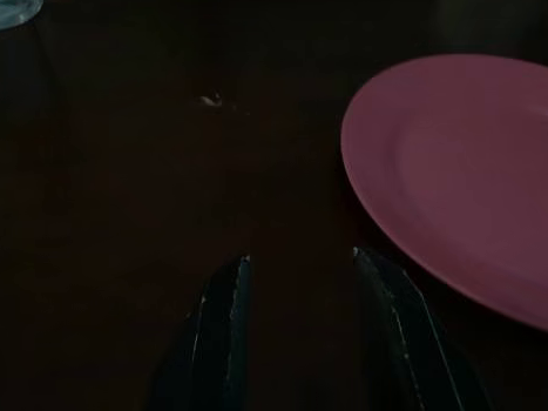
**Question:** What's the range from the camera to the spot at [75, 284]?
**Answer:** approximately 22.4 centimeters

**Question:** Please report the distance between the lens and the spot at [40, 220].
**Answer:** approximately 24.8 centimeters

**Question:** Checking: how far is the spot at [527, 222] from my camera right now?
**Answer:** approximately 25.7 centimeters

